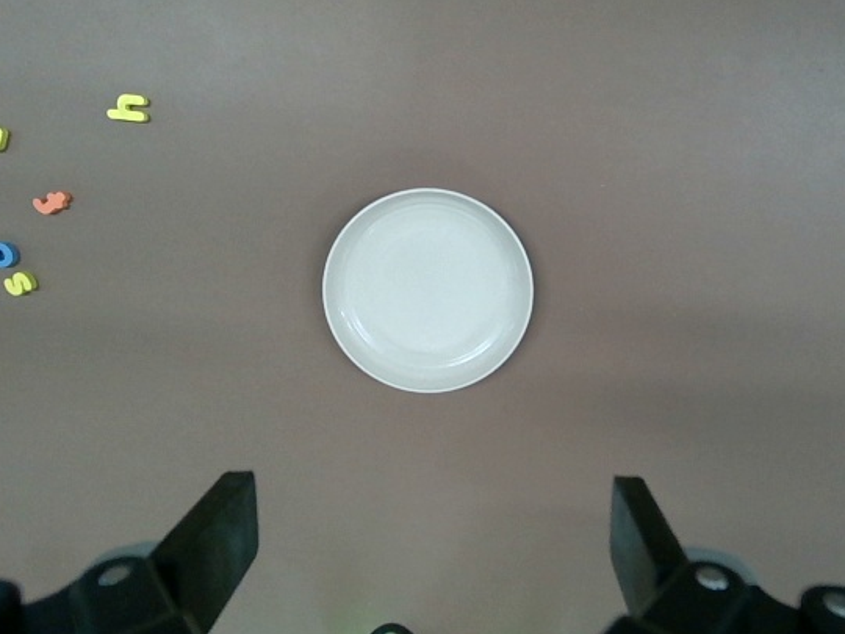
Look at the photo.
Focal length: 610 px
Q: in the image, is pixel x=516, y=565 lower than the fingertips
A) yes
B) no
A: A)
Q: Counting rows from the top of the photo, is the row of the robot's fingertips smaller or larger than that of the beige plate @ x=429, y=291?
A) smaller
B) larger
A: B)
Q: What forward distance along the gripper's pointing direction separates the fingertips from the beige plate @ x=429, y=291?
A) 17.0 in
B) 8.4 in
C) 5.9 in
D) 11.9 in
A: A)
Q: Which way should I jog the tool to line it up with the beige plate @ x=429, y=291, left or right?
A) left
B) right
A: A)
